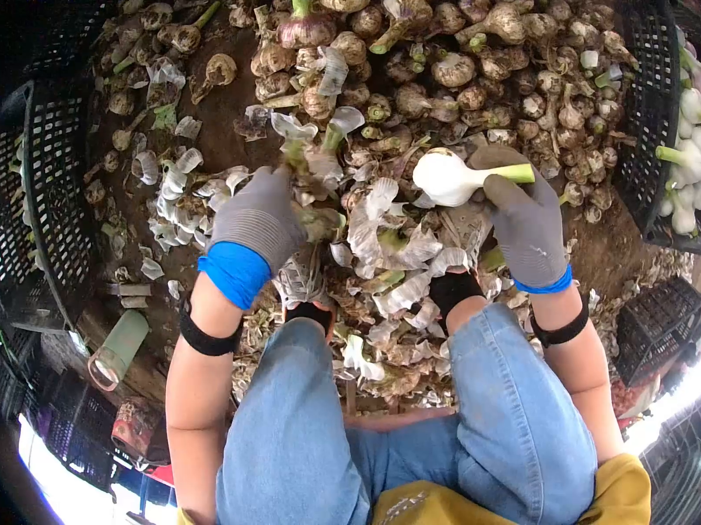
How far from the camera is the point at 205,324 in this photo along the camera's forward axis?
19.3cm

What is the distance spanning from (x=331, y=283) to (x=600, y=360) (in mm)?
404

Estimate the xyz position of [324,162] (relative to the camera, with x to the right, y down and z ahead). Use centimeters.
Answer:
(-3.5, -12.6, 32.1)

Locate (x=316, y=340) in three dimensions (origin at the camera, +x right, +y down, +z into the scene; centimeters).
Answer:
(-3.9, 8.7, 29.2)

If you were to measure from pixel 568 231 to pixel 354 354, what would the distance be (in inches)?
21.25

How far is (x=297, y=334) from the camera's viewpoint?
279mm

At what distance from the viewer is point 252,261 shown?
0.640 ft

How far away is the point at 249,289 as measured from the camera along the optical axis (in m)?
0.198

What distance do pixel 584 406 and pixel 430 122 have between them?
44.2 centimetres

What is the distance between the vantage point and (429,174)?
0.202m

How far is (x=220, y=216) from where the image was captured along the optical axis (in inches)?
8.75

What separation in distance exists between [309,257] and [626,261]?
0.887 meters

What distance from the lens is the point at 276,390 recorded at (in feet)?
0.720

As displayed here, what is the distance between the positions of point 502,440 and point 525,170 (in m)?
0.232

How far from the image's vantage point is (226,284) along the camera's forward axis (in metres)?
0.189

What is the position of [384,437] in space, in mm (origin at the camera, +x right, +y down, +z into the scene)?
(52, 315, 407)

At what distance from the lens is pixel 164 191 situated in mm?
321
